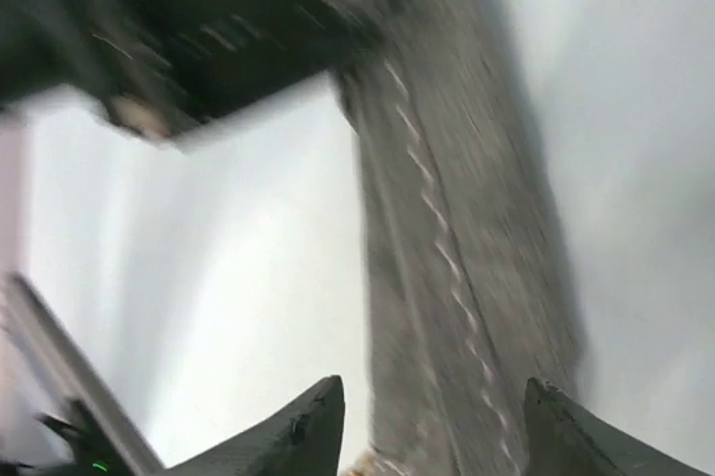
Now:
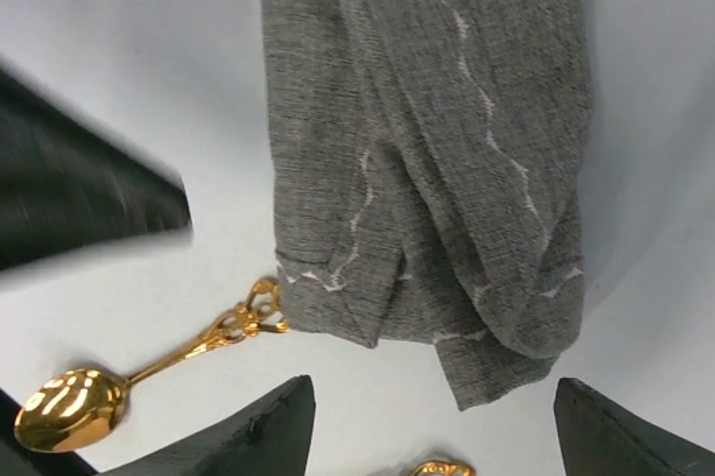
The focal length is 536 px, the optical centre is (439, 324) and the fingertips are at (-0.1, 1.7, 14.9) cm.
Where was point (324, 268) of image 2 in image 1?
[399, 460]
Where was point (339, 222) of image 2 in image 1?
[409, 426]
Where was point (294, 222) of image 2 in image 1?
[381, 424]
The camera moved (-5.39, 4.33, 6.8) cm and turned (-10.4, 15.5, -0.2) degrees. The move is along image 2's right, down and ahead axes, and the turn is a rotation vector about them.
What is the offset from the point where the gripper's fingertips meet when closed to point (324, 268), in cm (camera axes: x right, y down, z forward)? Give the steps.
Same point in image 1: (399, 460)
Lens distortion: small
Without the rotation = (399, 460) rotated by (10.4, -15.5, 0.2) degrees = (249, 364)
Shift in y = 364 - 268 = 96 px
Pixels from centre = 364 - 324 = 40 px
Depth = (focal length · move down - pixels from centre · move ahead) / shift = (536 · 4.33 - 40 · 6.8) / 96 = (2320.88 - 272) / 96 = 2048.88 / 96 = 21.3 cm
Right of the camera = (x - centre x) · depth / focal length = (324 - 439) · 21.3 / 536 = -4.6 cm
Down from the camera = (y - centre y) · depth / focal length = (268 - 324) · 21.3 / 536 = -2.2 cm
Offset = (right, down, depth) - fingertips = (-4.6, -2.2, 21.3) - (-0.1, 1.7, 14.9) = (-4.5, -3.9, 6.4) cm
Would closing now pinch that exact spot? no
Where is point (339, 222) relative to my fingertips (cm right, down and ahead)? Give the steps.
Same point in image 1: (409, 426)
Lens distortion: small
Without the rotation = (409, 426) rotated by (10.4, -15.5, 0.2) degrees = (259, 329)
Shift in y = 329 - 222 = 107 px
Pixels from centre = 329 - 324 = 5 px
Depth = (focal length · move down - pixels from centre · move ahead) / shift = (536 · 4.33 - 5 · 6.8) / 107 = (2320.88 - 34) / 107 = 2286.88 / 107 = 21.4 cm
Right of the camera = (x - centre x) · depth / focal length = (339 - 439) · 21.4 / 536 = -4.0 cm
Down from the camera = (y - centre y) · depth / focal length = (222 - 324) · 21.4 / 536 = -4.1 cm
Offset = (right, down, depth) - fingertips = (-4.0, -4.1, 21.4) - (-0.1, 1.7, 14.9) = (-3.9, -5.8, 6.5) cm
Would closing now pinch that exact spot? no
